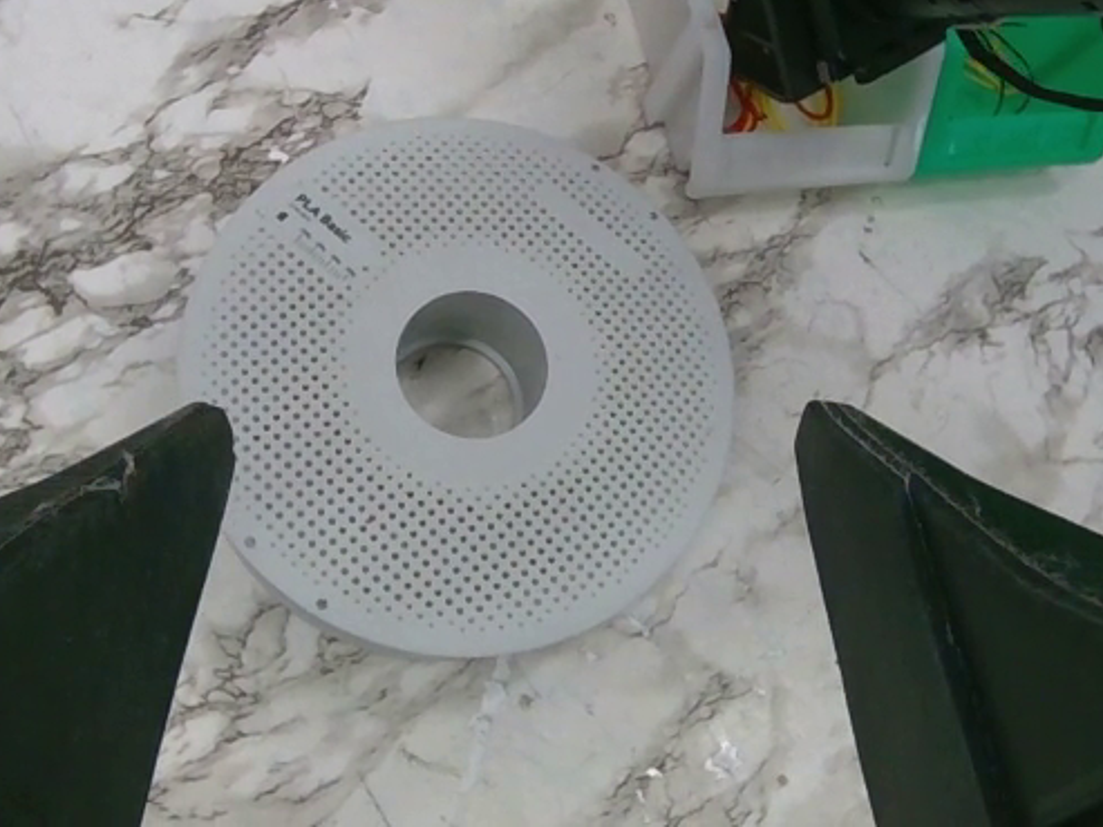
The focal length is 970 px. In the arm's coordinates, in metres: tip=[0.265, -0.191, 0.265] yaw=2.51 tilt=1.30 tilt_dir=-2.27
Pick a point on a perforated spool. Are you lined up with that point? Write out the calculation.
Perforated spool: pixel (448, 546)
Going straight down, the gripper lands at: (398, 584)
Gap right in the image: about 0.016 m
Gap up in the image: about 0.013 m
Image right, in the arm's axes = (cos(yaw), sin(yaw)) = (cos(2.51), sin(2.51)) = (-0.807, 0.590)
Image up, in the arm's axes = (-sin(yaw), cos(yaw)) = (-0.590, -0.807)
Move = gap right * image right + gap up * image up = 0.016 * (-0.807, 0.590) + 0.013 * (-0.590, -0.807) = (-0.021, -0.001) m
Target = tip + move = (0.265, -0.191) + (-0.021, -0.001) = (0.244, -0.192) m
Length of the move = sqrt((-0.021)^2 + (-0.001)^2) = 0.021 m
Lined up (within 0.02 m)? 0.021 >= 0.02, so no
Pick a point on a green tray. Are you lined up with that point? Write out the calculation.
Green tray: pixel (994, 132)
Going straight down, the gripper lands at: (398, 584)
Gap right in the image: about 0.282 m
Gap up in the image: about 0.228 m
Image right, in the arm's axes = (cos(yaw), sin(yaw)) = (cos(2.51), sin(2.51)) = (-0.807, 0.590)
Image up, in the arm's axes = (-sin(yaw), cos(yaw)) = (-0.590, -0.807)
Move = gap right * image right + gap up * image up = 0.282 * (-0.807, 0.590) + 0.228 * (-0.590, -0.807) = (-0.362, -0.018) m
Target = tip + move = (0.265, -0.191) + (-0.362, -0.018) = (-0.097, -0.209) m
Length of the move = sqrt((-0.362)^2 + (-0.018)^2) = 0.362 m
Lined up (within 0.02 m)? 0.362 >= 0.02, so no
